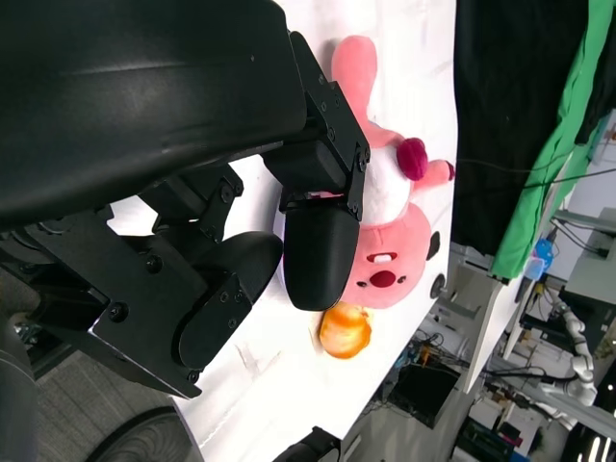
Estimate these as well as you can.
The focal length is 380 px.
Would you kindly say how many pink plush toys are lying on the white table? There is one pink plush toy on the white table.
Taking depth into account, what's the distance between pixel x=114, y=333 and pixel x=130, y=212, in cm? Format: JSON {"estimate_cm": 18.2}
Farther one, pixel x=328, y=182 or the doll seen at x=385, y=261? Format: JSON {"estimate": "doll seen at x=385, y=261"}
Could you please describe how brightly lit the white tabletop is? Brightly lit.
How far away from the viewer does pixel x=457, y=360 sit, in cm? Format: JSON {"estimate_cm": 264.6}
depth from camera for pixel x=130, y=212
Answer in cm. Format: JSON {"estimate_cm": 23.9}
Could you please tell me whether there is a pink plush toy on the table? Yes, there is.
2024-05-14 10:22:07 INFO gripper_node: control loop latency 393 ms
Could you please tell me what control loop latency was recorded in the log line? The recorded control loop latency was 393 ms.
